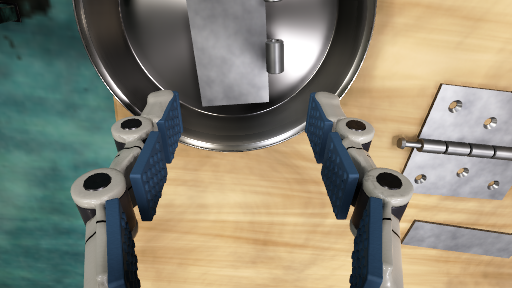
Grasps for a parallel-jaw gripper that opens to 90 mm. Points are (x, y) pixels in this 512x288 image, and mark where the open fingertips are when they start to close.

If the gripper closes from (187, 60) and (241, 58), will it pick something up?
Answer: No

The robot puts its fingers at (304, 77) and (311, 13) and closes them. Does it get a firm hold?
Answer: No

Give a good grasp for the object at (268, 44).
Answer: [[246, 55], [299, 53]]

